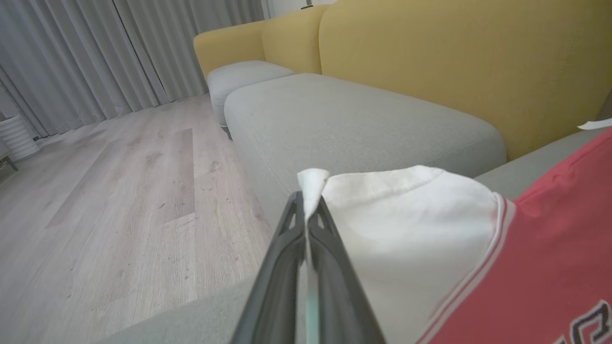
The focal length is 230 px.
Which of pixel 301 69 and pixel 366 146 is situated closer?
pixel 366 146

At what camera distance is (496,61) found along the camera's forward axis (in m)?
0.54

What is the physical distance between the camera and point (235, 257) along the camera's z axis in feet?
2.51

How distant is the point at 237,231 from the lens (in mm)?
860

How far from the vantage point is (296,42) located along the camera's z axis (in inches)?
58.92

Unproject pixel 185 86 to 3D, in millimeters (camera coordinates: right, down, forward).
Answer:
(-1527, -1218, 2940)

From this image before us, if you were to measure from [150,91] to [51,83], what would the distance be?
3.222ft

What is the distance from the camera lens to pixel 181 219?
96.8 cm

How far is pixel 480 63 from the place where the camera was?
1.870 feet

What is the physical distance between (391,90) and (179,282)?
0.99m

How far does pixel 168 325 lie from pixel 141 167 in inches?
59.27

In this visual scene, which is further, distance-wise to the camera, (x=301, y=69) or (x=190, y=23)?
(x=190, y=23)

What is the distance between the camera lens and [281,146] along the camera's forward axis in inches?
22.78

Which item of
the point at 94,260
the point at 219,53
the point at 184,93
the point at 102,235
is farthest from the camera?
the point at 184,93

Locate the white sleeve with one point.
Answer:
(406, 224)

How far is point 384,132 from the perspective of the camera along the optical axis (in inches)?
20.83

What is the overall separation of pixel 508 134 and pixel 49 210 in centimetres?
200.4

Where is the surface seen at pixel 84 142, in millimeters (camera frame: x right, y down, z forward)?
(-2081, -371, 2114)
